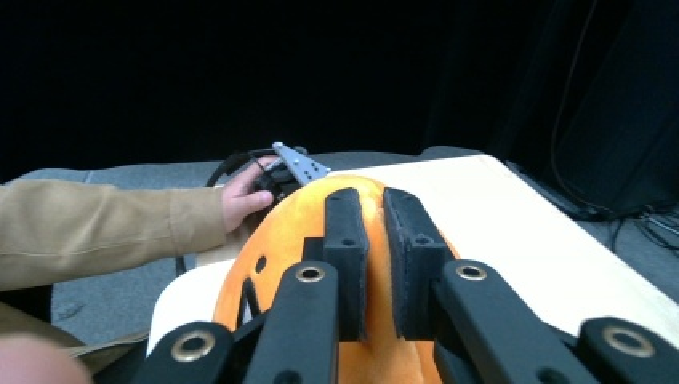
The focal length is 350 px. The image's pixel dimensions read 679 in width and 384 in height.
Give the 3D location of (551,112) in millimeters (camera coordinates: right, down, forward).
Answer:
(994, -369, 1616)

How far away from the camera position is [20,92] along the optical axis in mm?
1245

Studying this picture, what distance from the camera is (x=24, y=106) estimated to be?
127.7 centimetres

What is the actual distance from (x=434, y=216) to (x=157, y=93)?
1.233m

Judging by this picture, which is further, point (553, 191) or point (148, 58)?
point (553, 191)

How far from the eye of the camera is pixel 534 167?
1.790m

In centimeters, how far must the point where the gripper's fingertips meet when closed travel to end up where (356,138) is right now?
159.8

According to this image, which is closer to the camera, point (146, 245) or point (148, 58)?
point (146, 245)

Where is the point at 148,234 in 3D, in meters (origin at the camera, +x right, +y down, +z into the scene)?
(-0.226, 0.051, 0.411)

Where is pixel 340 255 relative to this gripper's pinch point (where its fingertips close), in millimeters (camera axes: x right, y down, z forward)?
(-9, 7, -37)

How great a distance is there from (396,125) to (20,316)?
5.002 ft

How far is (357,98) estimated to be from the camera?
155.3 cm

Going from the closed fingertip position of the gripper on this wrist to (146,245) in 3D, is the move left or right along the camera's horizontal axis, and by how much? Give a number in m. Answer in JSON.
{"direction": "left", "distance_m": 0.238}

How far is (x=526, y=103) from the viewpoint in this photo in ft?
5.362

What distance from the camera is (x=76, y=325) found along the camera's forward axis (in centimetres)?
96.5

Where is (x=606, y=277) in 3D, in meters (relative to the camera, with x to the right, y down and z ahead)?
(0.378, 0.122, 0.488)

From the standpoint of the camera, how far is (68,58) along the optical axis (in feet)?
3.978

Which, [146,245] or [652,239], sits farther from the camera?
[652,239]

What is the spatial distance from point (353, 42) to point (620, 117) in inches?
44.63

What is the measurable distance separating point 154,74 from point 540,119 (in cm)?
171.1

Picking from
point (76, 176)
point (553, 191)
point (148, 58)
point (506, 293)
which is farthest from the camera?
point (553, 191)

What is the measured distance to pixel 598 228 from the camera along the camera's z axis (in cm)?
164.4

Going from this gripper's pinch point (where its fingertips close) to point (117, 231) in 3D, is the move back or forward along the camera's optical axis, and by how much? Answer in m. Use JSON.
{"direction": "forward", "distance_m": 0.287}

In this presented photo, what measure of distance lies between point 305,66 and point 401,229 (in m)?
1.434

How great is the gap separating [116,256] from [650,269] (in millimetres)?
1909

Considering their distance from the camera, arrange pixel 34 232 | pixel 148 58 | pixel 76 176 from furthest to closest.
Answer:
pixel 76 176 > pixel 148 58 > pixel 34 232

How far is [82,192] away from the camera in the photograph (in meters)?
0.407
